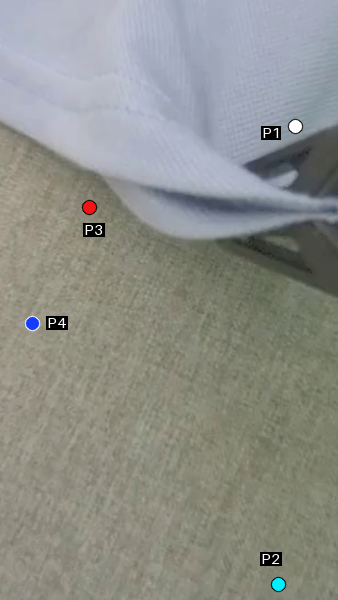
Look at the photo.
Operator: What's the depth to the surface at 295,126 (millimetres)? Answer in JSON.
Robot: {"estimate_mm": 120}
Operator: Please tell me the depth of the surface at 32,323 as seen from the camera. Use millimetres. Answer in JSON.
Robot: {"estimate_mm": 133}
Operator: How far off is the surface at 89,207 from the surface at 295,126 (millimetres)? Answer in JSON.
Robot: {"estimate_mm": 54}
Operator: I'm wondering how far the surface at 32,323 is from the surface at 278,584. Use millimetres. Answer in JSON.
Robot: {"estimate_mm": 79}
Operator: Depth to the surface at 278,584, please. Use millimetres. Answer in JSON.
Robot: {"estimate_mm": 121}
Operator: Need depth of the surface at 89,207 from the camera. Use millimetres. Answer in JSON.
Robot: {"estimate_mm": 133}
